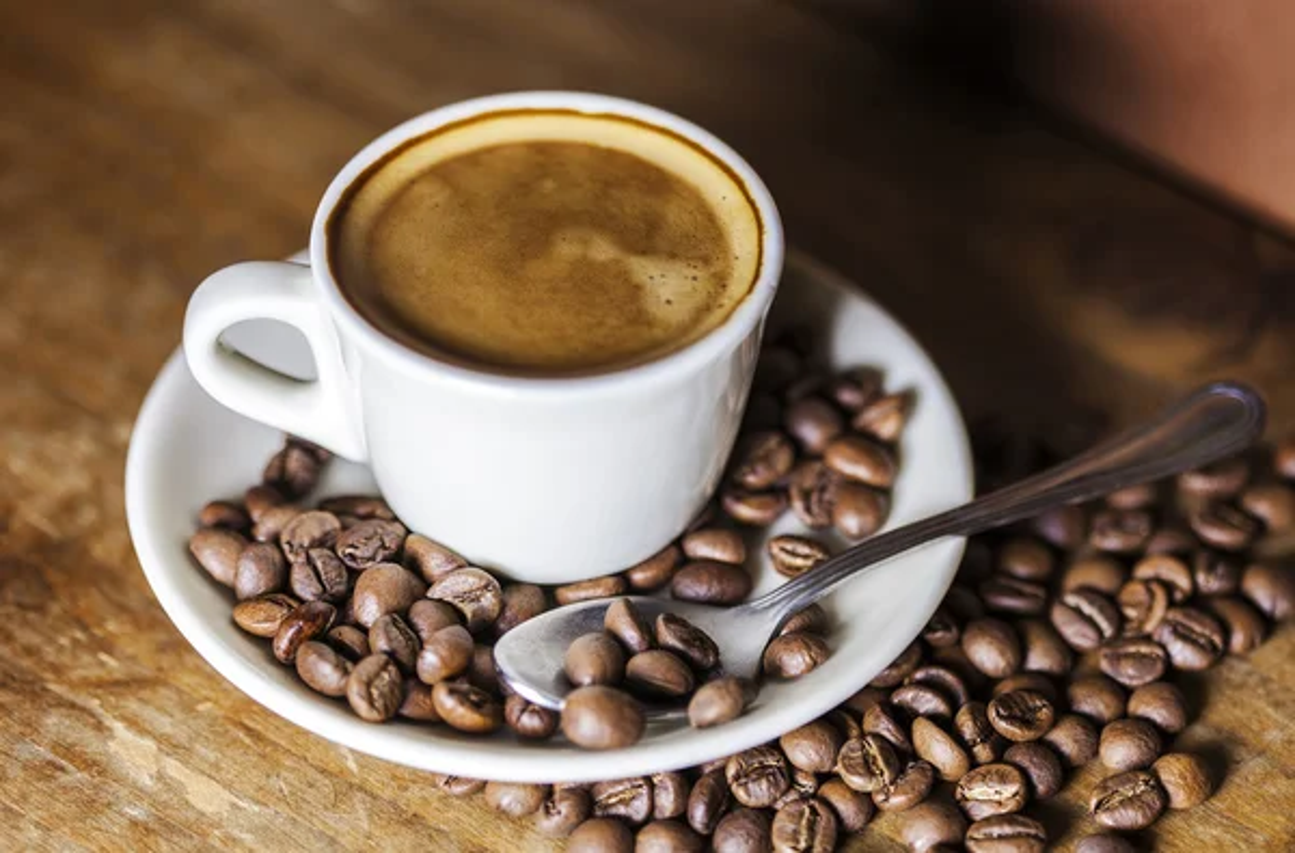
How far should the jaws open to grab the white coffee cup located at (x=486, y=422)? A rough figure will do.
Roughly 8 centimeters

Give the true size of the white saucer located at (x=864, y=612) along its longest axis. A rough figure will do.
Roughly 12 centimeters

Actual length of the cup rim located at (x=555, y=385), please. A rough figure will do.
Roughly 6 centimeters

